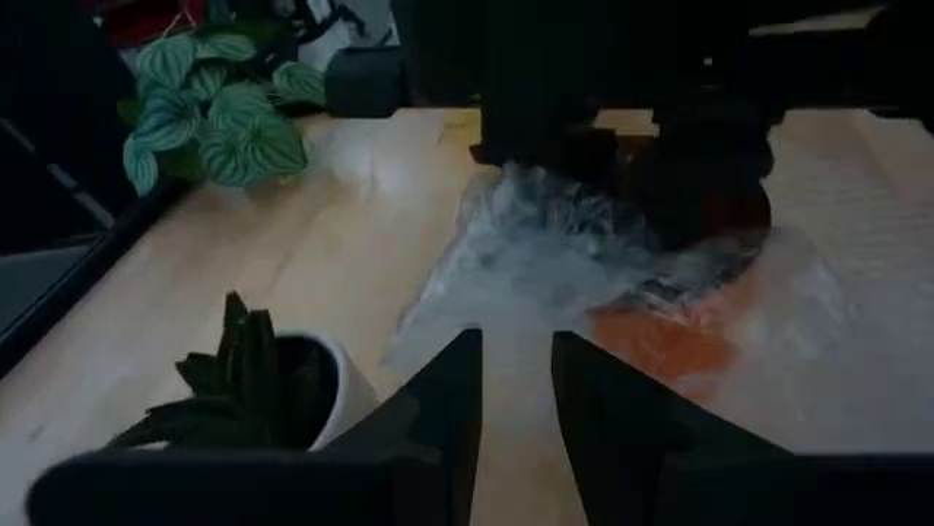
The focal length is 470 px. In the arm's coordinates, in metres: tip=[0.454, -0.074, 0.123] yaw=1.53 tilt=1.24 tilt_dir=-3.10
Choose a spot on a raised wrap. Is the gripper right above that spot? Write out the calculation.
Raised wrap: at (568, 240)
Where the gripper would land: below the picture
Offset right in the picture ≈ 0.018 m
Offset up in the picture ≈ 0.041 m
Picture right, in the arm's axes = (cos(yaw), sin(yaw)) = (cos(1.53), sin(1.53)) = (0.041, 0.999)
Picture up, in the arm's axes = (-sin(yaw), cos(yaw)) = (-0.999, 0.041)
Move = offset right × picture right + offset up × picture up = 0.018 × (0.041, 0.999) + 0.041 × (-0.999, 0.041) = (-0.040, 0.020) m
New position = tip + move = (0.454, -0.074) + (-0.040, 0.020) = (0.414, -0.054) m
Distance to move = √((-0.040)² + 0.020²) = 0.045 m
Lined up (within 0.02 m)? 0.045 ≥ 0.02, so no
